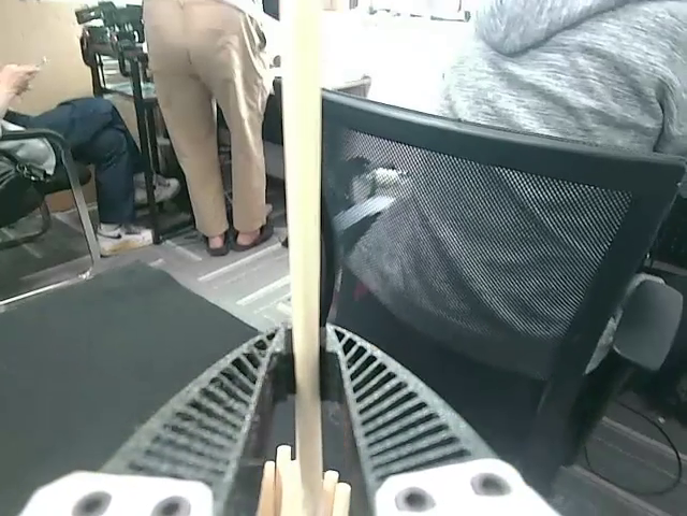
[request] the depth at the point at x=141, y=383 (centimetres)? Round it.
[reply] roughly 44 centimeters
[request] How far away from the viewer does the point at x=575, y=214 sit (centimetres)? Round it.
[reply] roughly 43 centimeters
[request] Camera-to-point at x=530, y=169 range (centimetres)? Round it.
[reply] roughly 43 centimeters
